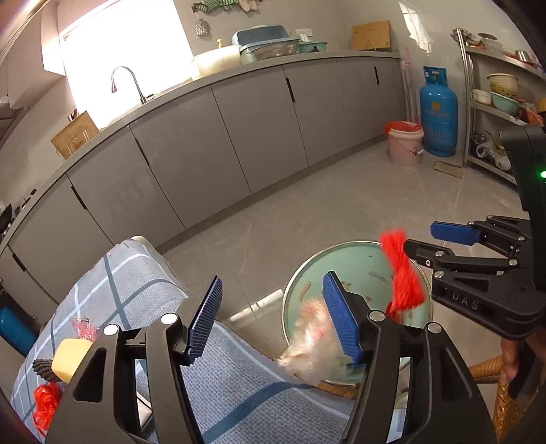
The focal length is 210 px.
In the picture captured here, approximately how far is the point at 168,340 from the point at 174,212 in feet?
3.58

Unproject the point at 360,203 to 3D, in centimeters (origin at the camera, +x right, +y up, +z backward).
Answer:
(46.0, 10.4, -101.5)

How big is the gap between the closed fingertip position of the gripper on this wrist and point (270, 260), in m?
0.78

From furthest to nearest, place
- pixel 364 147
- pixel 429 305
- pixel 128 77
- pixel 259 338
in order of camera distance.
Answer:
pixel 364 147, pixel 128 77, pixel 259 338, pixel 429 305

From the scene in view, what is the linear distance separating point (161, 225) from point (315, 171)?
3.283 ft

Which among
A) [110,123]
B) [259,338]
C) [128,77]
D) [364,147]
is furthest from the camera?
[364,147]

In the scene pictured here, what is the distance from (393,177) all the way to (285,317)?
1.18 metres

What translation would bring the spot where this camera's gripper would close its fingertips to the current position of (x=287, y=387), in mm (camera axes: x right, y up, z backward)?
(14, -98, -3)

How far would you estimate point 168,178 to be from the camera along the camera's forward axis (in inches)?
36.97

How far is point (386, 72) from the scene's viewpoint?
1.16 metres

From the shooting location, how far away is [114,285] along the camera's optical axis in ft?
0.85

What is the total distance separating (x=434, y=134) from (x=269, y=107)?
3.822 feet

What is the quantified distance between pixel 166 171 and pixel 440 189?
1.47m

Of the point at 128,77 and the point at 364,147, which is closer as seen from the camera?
the point at 128,77

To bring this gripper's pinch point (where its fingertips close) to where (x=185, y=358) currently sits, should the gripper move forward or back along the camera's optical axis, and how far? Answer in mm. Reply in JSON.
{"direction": "back", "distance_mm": 70}

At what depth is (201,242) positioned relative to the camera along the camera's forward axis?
1.12 meters

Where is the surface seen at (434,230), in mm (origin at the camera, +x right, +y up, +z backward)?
(165, -6, -165)

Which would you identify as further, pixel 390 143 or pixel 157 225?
pixel 390 143

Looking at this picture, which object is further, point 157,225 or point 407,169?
point 407,169

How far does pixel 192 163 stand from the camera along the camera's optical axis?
0.97 metres

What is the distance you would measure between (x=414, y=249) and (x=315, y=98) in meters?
1.20

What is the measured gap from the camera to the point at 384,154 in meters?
1.33

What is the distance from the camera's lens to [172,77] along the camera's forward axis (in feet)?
3.59

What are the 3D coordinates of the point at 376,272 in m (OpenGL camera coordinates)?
(0.192, -0.088, -0.340)

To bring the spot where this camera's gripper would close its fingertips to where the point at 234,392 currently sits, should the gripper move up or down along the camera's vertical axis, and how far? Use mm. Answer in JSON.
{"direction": "down", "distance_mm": 95}

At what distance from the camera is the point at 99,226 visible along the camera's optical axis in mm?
851

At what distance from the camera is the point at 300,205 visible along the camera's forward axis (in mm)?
1130
